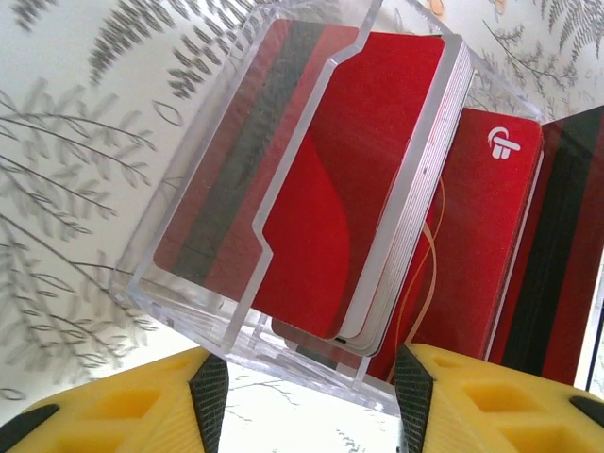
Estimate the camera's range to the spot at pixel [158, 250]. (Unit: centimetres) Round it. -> roughly 11 cm
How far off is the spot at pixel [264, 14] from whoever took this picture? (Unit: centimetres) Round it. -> roughly 13 cm
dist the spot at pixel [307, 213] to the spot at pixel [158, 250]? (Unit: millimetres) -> roughly 48 mm
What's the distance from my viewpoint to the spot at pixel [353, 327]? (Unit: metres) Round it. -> roughly 0.08 m
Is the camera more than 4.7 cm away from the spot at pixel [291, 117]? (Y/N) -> Y
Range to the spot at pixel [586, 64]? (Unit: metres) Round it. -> roughly 0.28 m
